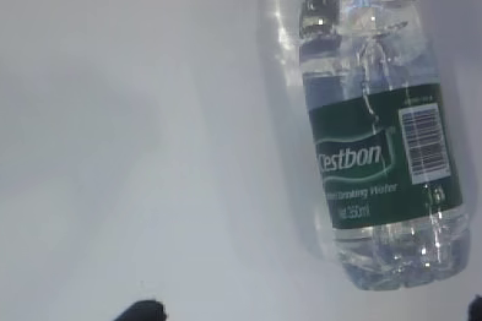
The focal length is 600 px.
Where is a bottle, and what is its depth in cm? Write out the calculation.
Position in the image: (399, 218)
Opposite edges: (308, 110), (439, 83)
Size in pixels = √((439 − 308)² + (110 − 83)²) = 134 px
Actual size ≈ 5.9 cm
Depth = focal length × actual size / size in pixels = 600 × 5.9 / 134 = 26.4 cm
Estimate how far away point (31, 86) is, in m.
0.307
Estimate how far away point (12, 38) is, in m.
0.305
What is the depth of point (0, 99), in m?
0.307
